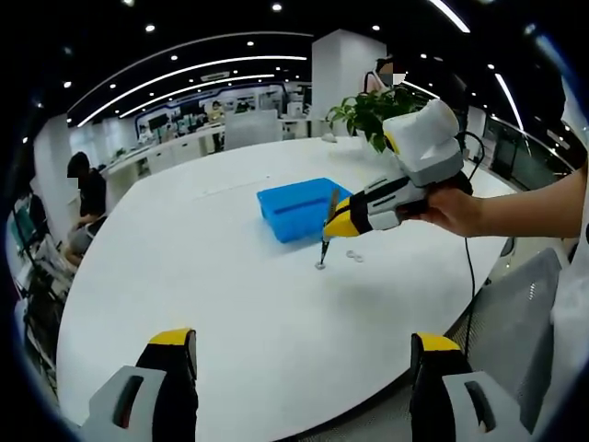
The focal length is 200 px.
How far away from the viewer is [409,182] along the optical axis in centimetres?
18.0

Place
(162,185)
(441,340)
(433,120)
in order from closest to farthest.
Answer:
(441,340) → (433,120) → (162,185)

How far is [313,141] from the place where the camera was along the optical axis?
1028mm

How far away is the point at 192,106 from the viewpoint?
3517 millimetres

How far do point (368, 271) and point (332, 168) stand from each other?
0.467 m

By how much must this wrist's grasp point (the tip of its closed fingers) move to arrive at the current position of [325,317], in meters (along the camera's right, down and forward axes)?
(0.023, 0.041, 0.114)

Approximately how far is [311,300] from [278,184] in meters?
0.385

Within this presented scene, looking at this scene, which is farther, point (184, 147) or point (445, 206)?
point (184, 147)

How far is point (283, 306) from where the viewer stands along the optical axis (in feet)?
0.796

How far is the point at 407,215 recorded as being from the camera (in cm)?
19.2

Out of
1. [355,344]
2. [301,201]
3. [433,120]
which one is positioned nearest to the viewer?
[433,120]

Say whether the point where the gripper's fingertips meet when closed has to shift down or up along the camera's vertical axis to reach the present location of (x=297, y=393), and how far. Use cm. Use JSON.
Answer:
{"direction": "down", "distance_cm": 10.3}

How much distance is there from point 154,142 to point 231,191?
16.821 ft

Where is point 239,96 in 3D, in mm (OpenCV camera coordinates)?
(-1729, -3806, 3957)

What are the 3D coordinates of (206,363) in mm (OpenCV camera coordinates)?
(-116, 149, 174)

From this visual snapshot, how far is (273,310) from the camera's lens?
0.237 meters

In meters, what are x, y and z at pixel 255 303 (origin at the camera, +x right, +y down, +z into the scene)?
(-0.066, 0.088, 0.245)

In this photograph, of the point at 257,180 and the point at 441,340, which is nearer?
the point at 441,340

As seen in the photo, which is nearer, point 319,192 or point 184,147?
point 319,192

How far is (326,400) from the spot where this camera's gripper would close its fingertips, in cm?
11.4

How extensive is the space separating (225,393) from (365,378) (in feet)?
0.505

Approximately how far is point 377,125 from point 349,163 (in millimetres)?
190

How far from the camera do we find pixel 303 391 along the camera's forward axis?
0.511 feet

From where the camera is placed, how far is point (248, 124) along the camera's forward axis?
1.363 metres

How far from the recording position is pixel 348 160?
0.725 m

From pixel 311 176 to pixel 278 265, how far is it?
37.3 cm

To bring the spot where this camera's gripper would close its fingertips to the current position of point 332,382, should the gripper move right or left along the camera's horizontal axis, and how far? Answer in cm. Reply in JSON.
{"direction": "right", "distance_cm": 2.7}
